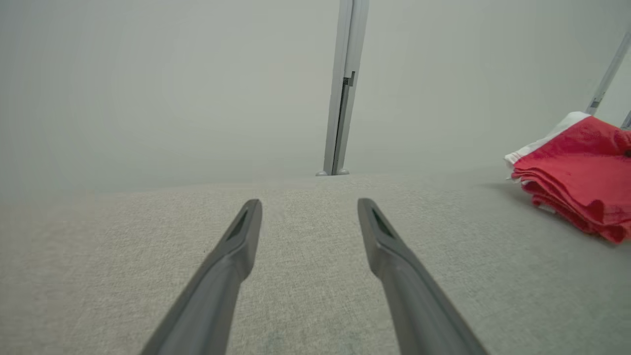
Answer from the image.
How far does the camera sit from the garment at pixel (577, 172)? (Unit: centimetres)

~29.5 cm

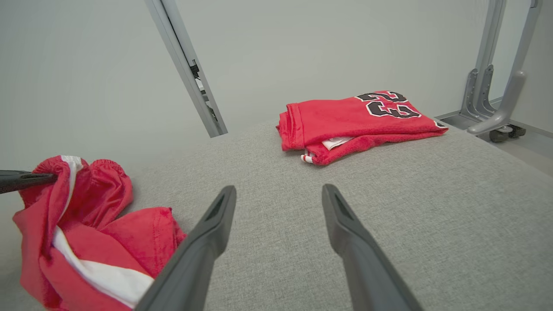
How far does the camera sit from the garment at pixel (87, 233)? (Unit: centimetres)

~20.7 cm

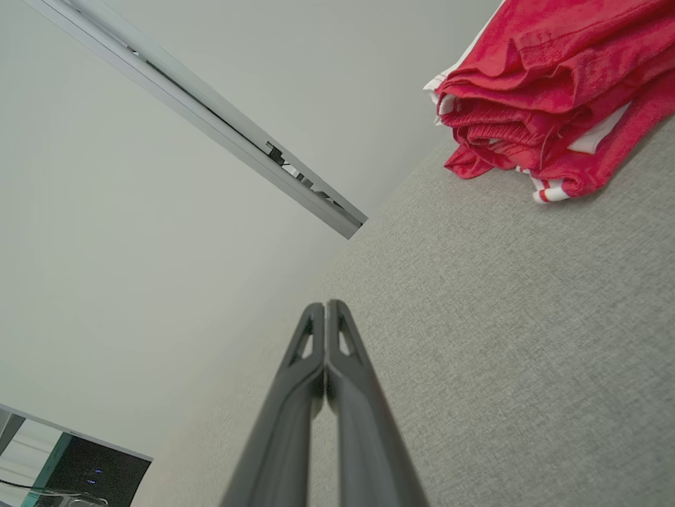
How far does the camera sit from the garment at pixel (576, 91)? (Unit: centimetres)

~18.2 cm

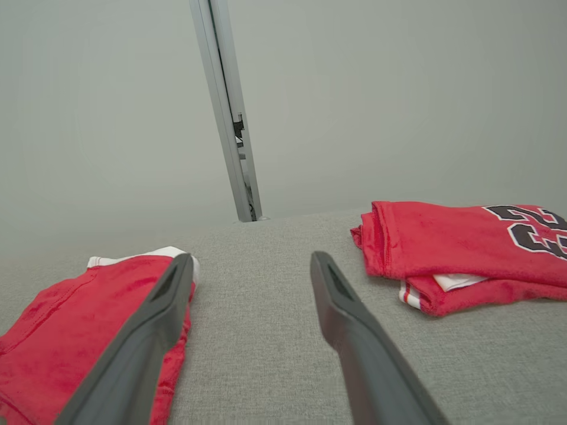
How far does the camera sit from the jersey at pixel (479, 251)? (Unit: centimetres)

~29.2 cm

